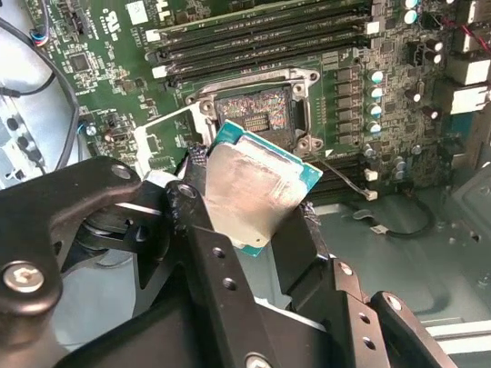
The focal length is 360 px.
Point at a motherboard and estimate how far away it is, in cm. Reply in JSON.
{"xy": [368, 88], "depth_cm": 27.2}
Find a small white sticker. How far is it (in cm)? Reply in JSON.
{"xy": [136, 13], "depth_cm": 24.7}
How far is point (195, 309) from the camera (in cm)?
7.5
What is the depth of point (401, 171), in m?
0.306
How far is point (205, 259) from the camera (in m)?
0.082
